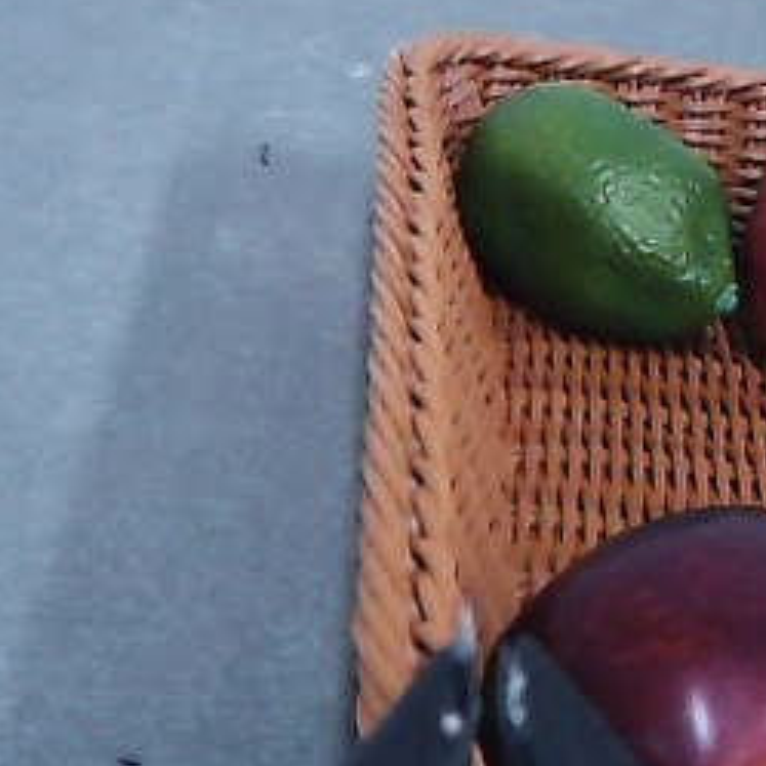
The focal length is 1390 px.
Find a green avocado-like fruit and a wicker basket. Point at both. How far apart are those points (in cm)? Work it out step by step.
Green avocado-like fruit: at (595, 213), depth ~ 35.0 cm
Wicker basket: at (527, 441), depth ~ 33.3 cm
Offset across the image ~ 5.9 cm
Depth offset = 35.0 - 33.3 = 1.7 cm
Total distance = sqrt(offset across the image**2 + depth offset**2) = sqrt(5.9**2 + 1.7**2) = 6.1 cm
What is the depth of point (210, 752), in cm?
25.7
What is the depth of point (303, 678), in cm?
27.5
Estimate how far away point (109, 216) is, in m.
0.41
